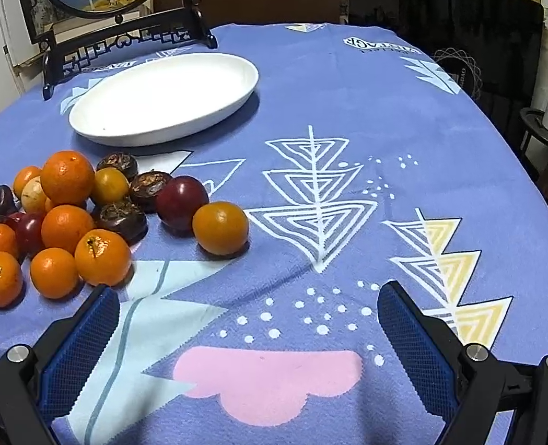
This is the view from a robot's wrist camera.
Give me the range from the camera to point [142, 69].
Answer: Estimated at 44.4 cm.
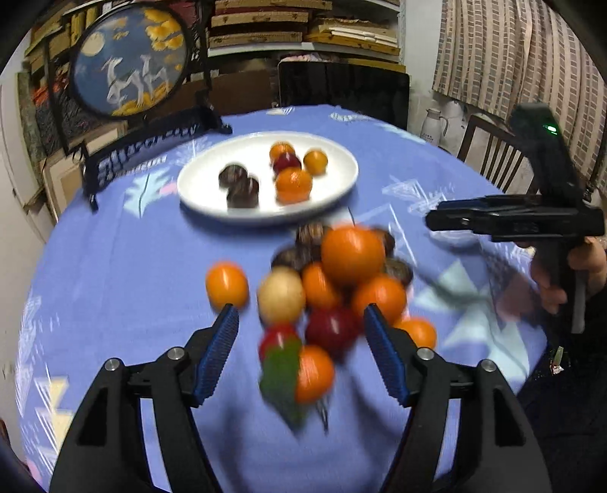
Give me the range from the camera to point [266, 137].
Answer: Estimated at 39.4 cm.
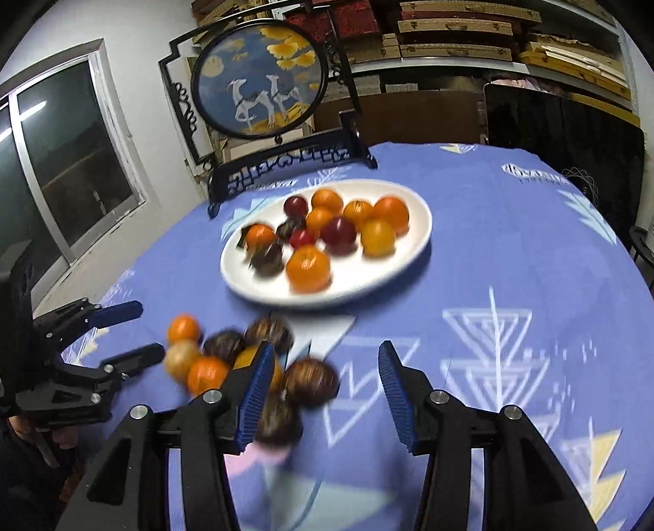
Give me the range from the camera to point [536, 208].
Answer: Estimated at 28.8 cm.
